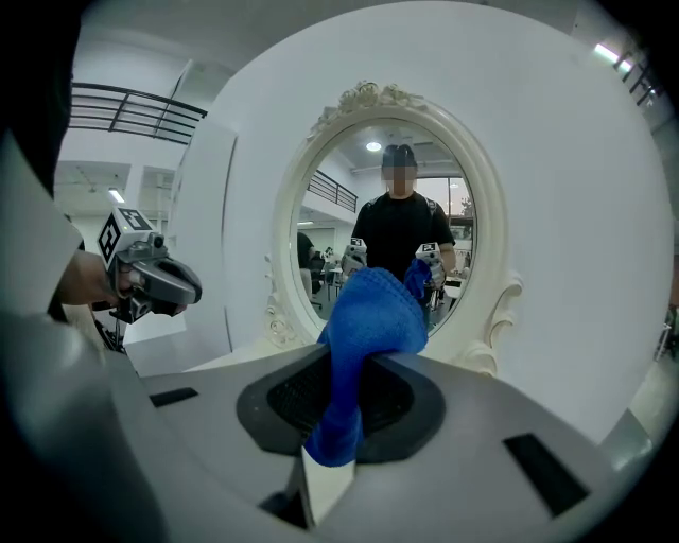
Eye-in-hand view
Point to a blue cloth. (x=367, y=339)
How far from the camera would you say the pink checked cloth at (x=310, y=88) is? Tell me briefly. I can't spot any pink checked cloth.
